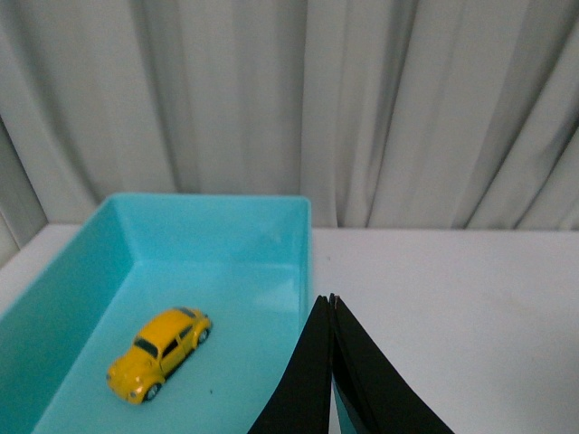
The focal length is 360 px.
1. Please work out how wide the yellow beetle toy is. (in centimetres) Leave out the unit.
4.7
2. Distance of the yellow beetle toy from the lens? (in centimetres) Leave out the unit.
31.3
